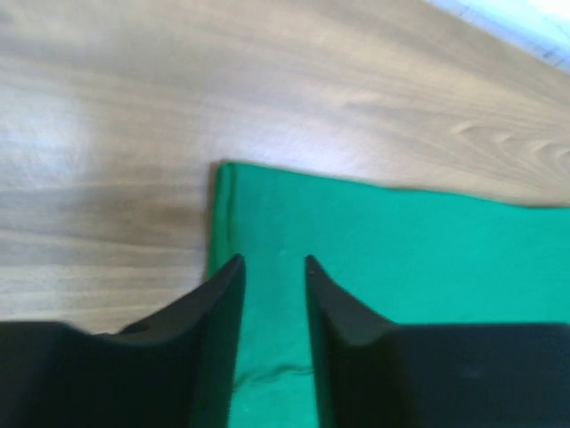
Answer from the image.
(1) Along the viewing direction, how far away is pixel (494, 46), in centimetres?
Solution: 23.8cm from the camera.
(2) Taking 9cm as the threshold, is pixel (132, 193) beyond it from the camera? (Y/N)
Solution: Y
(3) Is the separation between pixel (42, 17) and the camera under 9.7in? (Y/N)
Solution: Y
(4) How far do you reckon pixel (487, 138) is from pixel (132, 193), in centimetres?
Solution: Approximately 24.5cm.
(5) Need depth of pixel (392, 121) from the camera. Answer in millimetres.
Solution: Depth: 215mm.
